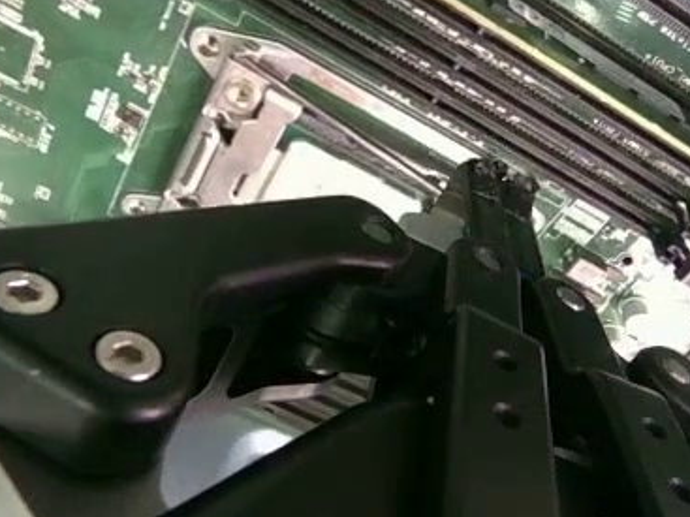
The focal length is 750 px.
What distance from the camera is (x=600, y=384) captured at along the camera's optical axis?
98 mm

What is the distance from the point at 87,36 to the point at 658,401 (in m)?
0.159

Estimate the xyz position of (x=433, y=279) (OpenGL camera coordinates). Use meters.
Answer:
(0.014, -0.003, -0.118)

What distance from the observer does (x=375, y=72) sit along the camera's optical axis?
0.591ft

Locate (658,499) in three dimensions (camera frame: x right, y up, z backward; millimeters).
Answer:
(34, -26, -78)

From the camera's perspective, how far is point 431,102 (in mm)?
181

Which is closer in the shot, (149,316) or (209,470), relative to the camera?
(149,316)

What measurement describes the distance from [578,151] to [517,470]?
0.413 feet

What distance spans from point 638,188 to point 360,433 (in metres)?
0.132

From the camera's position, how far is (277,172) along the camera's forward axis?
196 millimetres

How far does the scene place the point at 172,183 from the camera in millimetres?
206

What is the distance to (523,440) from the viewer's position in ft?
0.262

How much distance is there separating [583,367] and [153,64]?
5.33 inches

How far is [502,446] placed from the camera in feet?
0.256

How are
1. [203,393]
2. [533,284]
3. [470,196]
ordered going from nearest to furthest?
[203,393] → [533,284] → [470,196]

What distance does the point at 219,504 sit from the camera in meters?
0.070

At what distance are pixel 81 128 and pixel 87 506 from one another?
0.153 meters

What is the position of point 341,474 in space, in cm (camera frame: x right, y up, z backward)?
(0.0, -2.2, -7.8)

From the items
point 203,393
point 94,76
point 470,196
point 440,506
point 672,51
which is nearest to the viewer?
point 440,506

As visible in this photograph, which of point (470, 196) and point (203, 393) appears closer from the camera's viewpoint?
point (203, 393)

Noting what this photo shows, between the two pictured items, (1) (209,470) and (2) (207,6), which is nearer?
(2) (207,6)

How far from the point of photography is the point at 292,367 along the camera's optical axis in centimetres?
11.0
